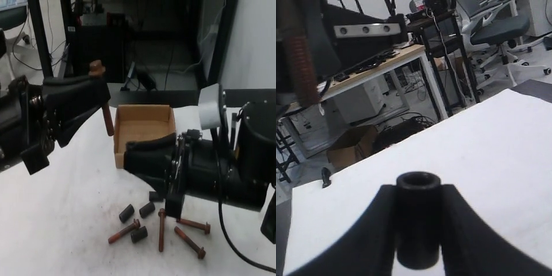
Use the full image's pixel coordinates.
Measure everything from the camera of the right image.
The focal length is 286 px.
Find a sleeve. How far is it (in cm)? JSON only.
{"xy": [417, 222], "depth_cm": 10.5}
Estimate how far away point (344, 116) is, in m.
3.01
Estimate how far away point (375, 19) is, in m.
0.20
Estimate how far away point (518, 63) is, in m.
2.67
